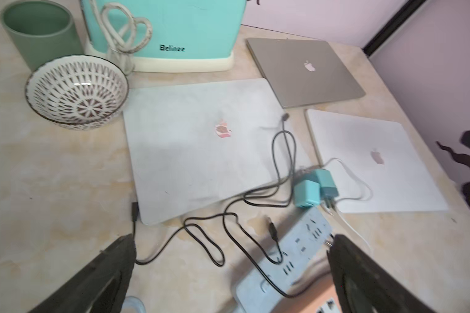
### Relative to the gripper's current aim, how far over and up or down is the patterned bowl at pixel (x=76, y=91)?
225 mm left, 2 mm up.

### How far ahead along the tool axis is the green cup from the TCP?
289 mm.

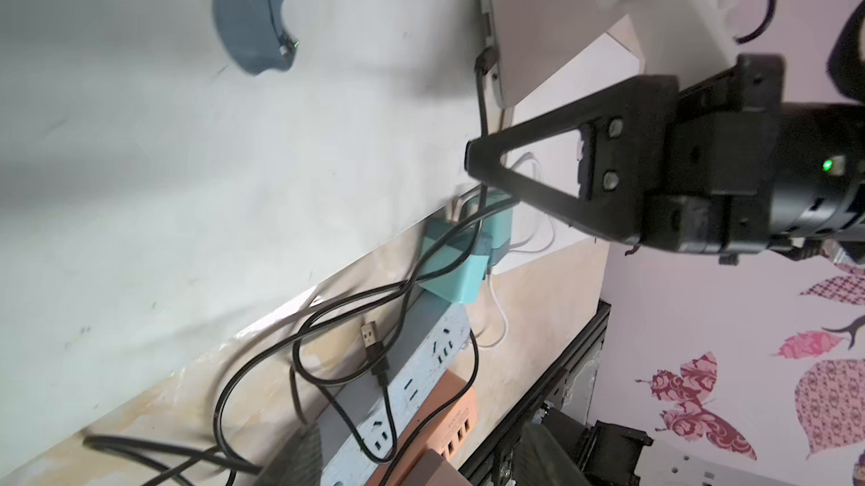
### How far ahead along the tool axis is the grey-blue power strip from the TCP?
132 mm.

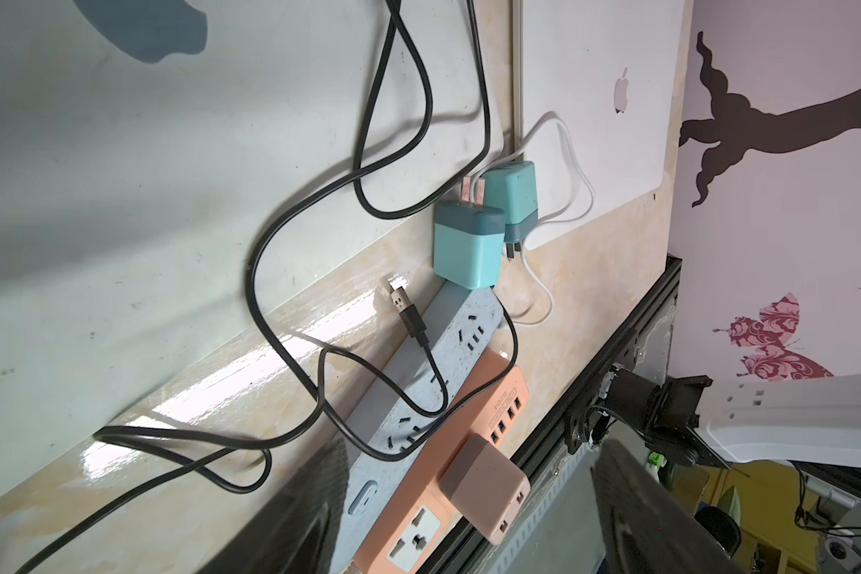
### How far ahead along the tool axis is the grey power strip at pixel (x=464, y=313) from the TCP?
128 mm.

